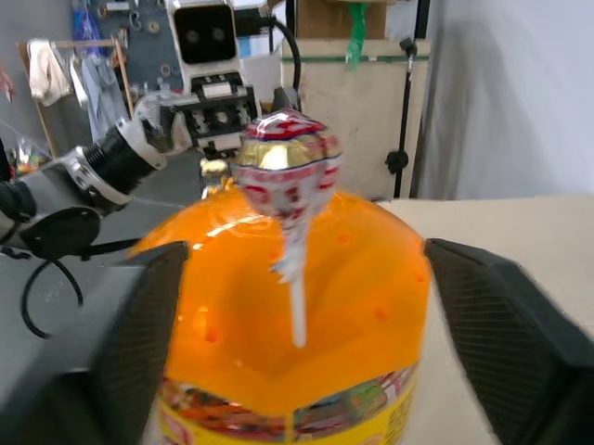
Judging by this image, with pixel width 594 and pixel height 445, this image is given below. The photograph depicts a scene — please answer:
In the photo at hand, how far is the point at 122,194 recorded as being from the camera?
0.36m

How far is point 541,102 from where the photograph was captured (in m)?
0.88

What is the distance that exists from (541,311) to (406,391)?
112 millimetres

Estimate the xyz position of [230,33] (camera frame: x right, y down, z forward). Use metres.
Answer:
(-0.044, -0.138, 0.265)

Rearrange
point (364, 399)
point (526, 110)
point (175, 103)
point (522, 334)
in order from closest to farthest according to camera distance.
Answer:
1. point (522, 334)
2. point (364, 399)
3. point (175, 103)
4. point (526, 110)

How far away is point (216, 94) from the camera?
0.873 feet

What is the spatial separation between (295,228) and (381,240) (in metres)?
0.06

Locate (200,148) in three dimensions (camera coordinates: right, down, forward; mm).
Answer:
(-69, -56, 277)

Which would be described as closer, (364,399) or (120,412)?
(120,412)

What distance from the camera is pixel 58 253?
14.15 inches

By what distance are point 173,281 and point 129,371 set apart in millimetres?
26

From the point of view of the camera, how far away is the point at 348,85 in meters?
1.03

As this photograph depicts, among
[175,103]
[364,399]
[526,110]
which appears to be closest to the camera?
[364,399]

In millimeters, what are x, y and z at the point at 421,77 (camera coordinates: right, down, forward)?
(376, -417, 1042)

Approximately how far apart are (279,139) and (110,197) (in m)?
0.31

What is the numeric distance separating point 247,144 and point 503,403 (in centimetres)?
8.4

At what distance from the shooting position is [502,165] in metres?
1.04

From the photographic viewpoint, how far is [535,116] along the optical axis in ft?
2.95

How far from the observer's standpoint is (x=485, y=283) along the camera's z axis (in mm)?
74

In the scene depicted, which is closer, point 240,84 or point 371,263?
point 371,263

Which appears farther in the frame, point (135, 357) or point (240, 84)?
point (240, 84)

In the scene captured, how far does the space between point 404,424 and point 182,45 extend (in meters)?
0.27

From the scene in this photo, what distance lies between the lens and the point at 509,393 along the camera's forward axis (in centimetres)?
6.8
